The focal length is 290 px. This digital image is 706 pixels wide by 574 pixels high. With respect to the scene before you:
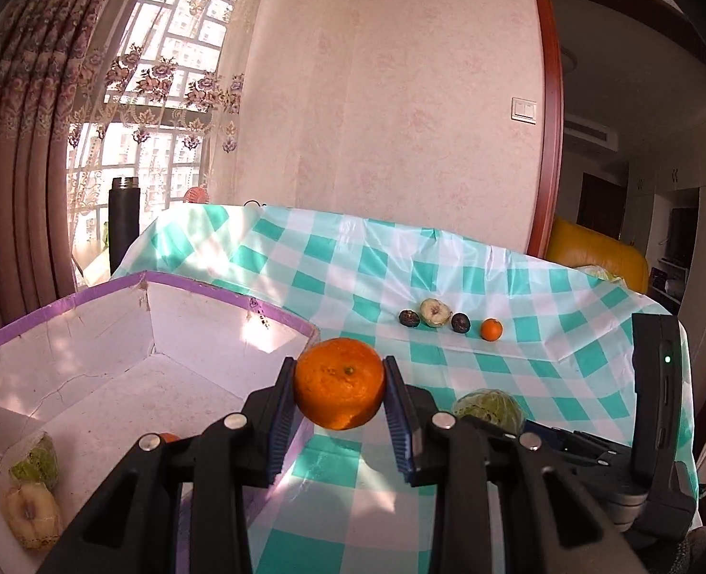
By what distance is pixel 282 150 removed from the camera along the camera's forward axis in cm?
98.4

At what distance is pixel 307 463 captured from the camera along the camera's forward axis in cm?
23.1

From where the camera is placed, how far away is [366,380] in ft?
0.338

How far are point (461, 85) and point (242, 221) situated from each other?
0.912m

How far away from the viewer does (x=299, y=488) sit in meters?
0.204

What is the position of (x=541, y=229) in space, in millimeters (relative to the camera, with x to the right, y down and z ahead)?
(628, -193, 823)

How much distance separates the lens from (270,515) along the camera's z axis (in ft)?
0.564

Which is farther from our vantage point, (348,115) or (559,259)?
(559,259)

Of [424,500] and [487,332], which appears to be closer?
[424,500]

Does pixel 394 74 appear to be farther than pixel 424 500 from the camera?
Yes

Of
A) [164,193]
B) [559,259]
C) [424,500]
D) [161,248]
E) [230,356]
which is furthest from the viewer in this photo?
[559,259]

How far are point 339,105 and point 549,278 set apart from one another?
99.5 cm

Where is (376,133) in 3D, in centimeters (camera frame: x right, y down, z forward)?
(9.7, -60.2, 104.0)

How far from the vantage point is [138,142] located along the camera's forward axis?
77.3 centimetres

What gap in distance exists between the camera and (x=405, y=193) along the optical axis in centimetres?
104.9

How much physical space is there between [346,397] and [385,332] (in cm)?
40.7

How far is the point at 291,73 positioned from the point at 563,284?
1.129 metres

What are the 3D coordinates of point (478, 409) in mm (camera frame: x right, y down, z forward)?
(90, 86, 183)

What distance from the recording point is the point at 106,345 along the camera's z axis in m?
0.250

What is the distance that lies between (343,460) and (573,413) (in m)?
0.345

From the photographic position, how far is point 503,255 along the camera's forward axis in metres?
0.591

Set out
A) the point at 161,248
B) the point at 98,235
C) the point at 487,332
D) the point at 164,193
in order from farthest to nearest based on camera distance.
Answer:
the point at 164,193
the point at 98,235
the point at 487,332
the point at 161,248

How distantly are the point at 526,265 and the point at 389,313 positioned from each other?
0.337m
